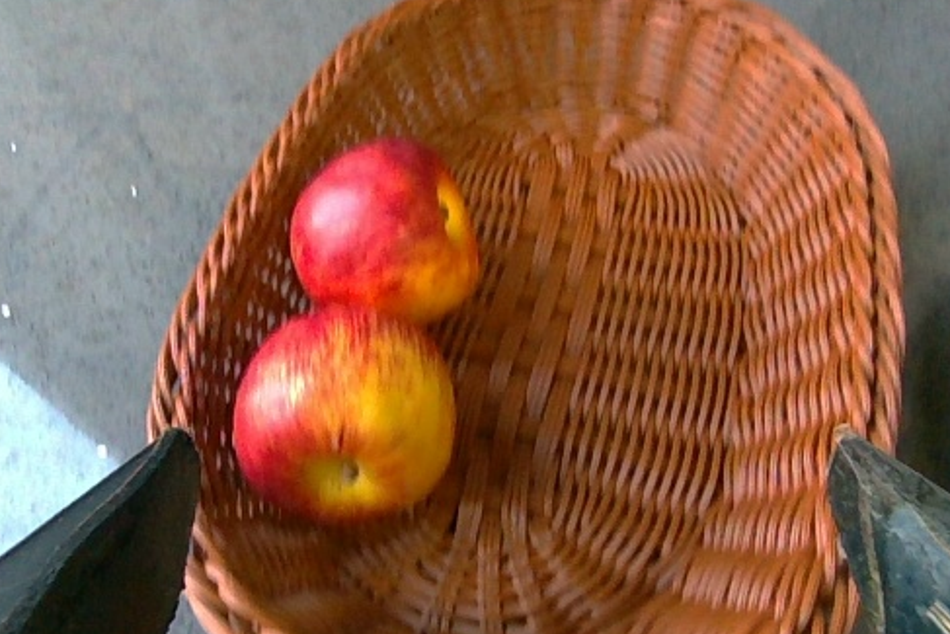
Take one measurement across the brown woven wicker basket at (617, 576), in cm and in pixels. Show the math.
Actual span ≈ 23.9 cm
Edges: (163, 350), (901, 360)
Apparent span = √((901 − 163)² + (360 − 350)²) = 738 px
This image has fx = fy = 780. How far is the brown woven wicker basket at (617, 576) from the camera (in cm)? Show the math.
Depth = focal length × actual span / apparent span = 780 × 23.9 / 738 = 25.3 cm
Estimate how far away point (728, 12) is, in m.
0.340
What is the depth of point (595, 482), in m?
0.284
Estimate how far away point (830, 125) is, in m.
0.302
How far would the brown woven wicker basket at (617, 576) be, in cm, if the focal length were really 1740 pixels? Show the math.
Depth = focal length × actual span / apparent span = 1740 × 23.9 / 738 = 56.3 cm
